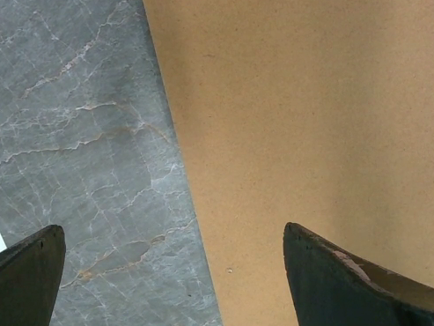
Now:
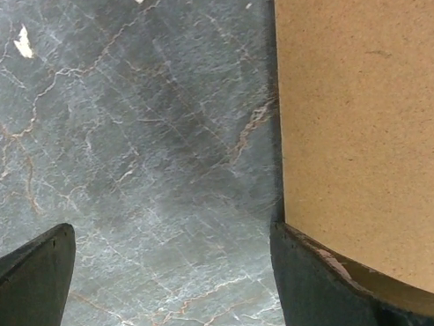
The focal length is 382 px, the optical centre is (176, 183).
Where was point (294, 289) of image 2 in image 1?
on the gripper
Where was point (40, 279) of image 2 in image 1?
on the gripper
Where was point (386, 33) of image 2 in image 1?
out of view
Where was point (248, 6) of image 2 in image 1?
out of view
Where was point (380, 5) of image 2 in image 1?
out of view
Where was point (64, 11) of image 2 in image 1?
out of view
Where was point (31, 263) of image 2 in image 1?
on the gripper
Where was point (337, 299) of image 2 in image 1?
on the gripper
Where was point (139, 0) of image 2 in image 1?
out of view
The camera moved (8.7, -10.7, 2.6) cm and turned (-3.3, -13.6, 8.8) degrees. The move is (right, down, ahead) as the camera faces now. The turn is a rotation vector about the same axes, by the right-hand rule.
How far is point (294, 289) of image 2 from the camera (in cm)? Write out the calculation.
Same point in image 1: it moves with the camera, so can't triangulate
Depth by eye ≈ 12.0 cm
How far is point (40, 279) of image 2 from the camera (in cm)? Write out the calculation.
Same point in image 1: it moves with the camera, so can't triangulate
Depth by eye ≈ 11.1 cm
